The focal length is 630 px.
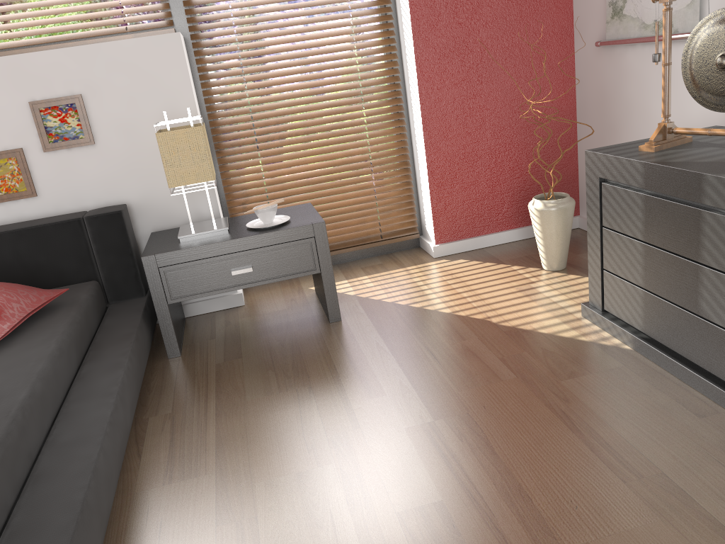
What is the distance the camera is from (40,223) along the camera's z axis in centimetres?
247

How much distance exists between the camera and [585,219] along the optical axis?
3208 millimetres

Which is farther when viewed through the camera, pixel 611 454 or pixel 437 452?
pixel 437 452

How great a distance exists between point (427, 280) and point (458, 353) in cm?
76

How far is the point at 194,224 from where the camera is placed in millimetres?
2625

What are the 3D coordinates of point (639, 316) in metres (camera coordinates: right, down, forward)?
(0.87, 0.14, 1.98)

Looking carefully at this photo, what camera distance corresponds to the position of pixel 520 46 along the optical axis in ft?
9.72

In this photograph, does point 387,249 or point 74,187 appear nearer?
point 74,187

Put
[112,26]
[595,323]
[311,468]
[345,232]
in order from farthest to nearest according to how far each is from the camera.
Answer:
[345,232] > [112,26] > [595,323] > [311,468]

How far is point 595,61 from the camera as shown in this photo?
288 cm

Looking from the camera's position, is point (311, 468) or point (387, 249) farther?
point (387, 249)

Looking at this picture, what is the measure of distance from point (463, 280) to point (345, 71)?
1144mm

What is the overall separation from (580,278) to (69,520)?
209cm

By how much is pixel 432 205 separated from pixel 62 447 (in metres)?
2.02

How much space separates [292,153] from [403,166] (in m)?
0.56

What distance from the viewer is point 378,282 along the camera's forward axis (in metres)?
2.94

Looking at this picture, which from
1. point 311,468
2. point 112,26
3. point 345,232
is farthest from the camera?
point 345,232

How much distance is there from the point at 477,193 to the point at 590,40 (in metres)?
0.86

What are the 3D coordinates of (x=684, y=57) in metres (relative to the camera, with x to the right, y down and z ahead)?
(0.93, -0.62, 1.82)

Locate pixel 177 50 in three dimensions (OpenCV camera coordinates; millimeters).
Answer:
(-753, -900, 2555)

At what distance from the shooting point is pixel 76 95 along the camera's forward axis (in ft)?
8.25

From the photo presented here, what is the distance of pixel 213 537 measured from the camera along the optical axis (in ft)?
4.82

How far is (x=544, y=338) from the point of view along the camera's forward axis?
217cm
